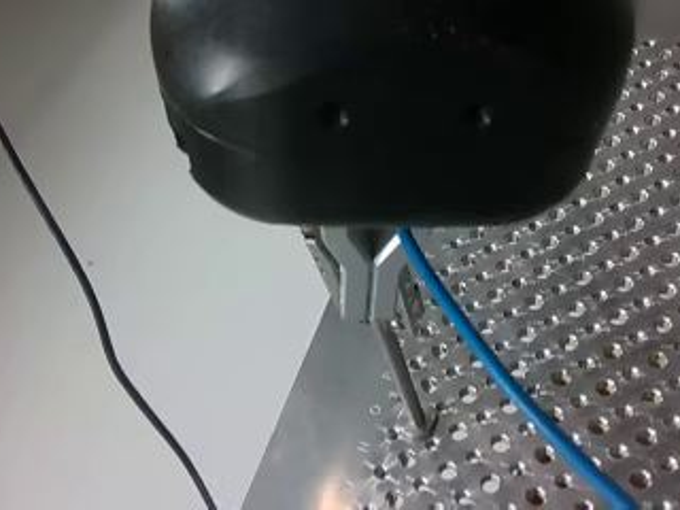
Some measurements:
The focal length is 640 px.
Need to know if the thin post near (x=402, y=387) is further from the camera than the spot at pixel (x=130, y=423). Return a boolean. false
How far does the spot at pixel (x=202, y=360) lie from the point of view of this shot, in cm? Roughly 117.0 cm.
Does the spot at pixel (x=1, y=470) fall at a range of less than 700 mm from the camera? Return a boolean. false
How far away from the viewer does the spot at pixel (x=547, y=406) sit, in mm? Depth: 310 mm.
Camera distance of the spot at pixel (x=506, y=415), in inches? That's 12.3 in.
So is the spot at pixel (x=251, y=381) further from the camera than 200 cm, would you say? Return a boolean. false
